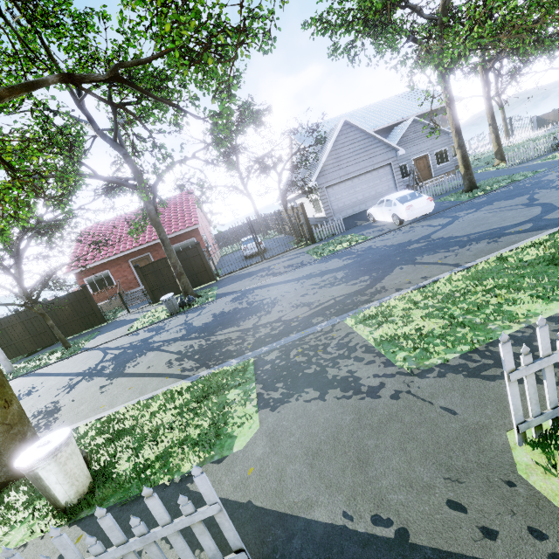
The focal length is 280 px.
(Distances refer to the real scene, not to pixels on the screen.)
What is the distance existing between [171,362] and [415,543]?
7.16 m

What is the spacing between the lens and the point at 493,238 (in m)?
8.25

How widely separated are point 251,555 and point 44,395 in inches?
393

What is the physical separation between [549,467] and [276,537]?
254 cm

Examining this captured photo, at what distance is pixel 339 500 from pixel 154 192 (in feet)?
49.4

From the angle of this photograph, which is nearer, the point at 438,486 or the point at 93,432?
the point at 438,486

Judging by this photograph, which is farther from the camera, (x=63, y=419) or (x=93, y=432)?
(x=63, y=419)

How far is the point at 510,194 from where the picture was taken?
12.5 m

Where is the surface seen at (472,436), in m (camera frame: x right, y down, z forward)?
(2.02, 1.65, 2.94)

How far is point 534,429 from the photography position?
267 cm

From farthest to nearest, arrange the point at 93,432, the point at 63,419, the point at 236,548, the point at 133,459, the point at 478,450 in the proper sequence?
the point at 63,419 > the point at 93,432 > the point at 133,459 > the point at 478,450 > the point at 236,548

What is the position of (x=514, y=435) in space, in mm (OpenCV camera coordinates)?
(2353, 1564, 2805)

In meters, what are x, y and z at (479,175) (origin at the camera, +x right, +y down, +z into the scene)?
(14.10, -7.31, 19.75)

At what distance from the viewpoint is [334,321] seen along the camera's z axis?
271 inches

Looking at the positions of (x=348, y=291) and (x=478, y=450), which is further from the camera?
(x=348, y=291)

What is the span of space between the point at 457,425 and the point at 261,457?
2.37 m

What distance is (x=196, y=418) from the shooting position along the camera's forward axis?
4.85 m

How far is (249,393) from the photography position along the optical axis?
5117 millimetres

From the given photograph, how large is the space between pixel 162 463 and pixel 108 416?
2.96 metres

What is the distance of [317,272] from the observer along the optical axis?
1149cm

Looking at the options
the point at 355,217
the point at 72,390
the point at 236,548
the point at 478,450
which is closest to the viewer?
the point at 236,548

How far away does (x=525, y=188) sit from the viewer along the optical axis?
495 inches

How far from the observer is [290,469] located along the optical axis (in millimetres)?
3318
